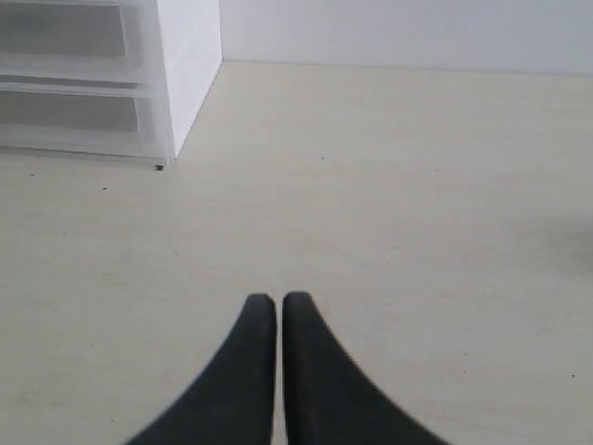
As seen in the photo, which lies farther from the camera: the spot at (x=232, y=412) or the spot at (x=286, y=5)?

Checking the spot at (x=232, y=412) against the spot at (x=286, y=5), the farther from the camera turns out to be the spot at (x=286, y=5).

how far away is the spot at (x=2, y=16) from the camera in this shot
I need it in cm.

The range from the camera to the spot at (x=2, y=16) is 41.3 centimetres.

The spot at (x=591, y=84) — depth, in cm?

The distance from the camera to the spot at (x=591, y=84) is 64.2 centimetres.

